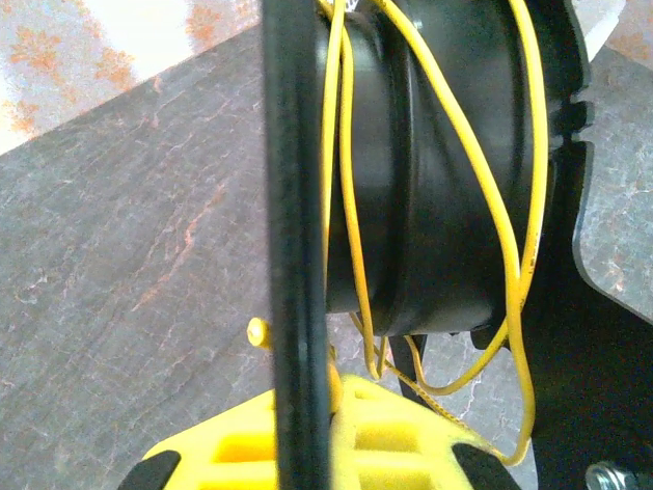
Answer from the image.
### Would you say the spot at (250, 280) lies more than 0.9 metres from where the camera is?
No.

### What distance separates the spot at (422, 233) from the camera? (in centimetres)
9.9 centimetres.

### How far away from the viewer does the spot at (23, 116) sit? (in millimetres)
527 millimetres.

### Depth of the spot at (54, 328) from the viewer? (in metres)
0.420 metres.

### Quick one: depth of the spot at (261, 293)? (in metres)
0.434 metres.

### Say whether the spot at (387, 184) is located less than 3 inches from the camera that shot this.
No.

